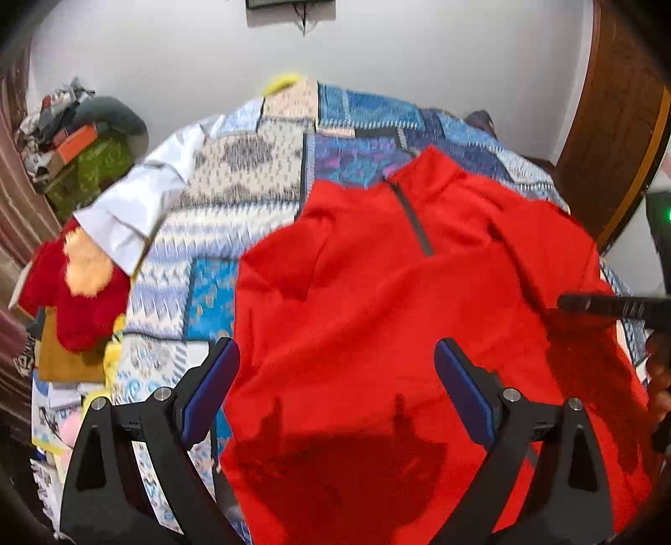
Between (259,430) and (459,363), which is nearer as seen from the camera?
(459,363)

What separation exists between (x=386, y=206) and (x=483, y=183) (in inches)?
6.14

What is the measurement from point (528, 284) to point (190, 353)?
0.378 metres

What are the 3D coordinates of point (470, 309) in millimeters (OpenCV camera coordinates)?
(134, 39, 231)

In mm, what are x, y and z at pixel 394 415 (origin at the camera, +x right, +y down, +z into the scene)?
(50, 126, 195)

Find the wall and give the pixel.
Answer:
(377,51)

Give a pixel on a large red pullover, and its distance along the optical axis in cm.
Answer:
[377, 301], 25.7 cm

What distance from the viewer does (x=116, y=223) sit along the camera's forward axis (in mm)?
334

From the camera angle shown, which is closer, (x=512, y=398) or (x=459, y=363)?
(x=512, y=398)

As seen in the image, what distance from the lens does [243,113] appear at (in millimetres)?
502

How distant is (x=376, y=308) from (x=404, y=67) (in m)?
1.385

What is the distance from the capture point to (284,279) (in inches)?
11.78

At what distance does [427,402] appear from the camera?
0.646 ft

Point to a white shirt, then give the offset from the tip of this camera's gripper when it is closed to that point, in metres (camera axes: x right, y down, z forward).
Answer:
(139,197), offset (-0.379, -0.176, 0.244)

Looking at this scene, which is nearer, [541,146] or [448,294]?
[448,294]

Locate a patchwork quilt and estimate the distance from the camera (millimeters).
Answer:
(251, 189), 395 millimeters

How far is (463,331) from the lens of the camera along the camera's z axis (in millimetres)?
221

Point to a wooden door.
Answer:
[617, 126]

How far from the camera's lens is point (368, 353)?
229 millimetres

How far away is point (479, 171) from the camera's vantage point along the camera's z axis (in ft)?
1.291

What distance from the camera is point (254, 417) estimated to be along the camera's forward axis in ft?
0.639

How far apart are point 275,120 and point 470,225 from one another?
0.452 metres
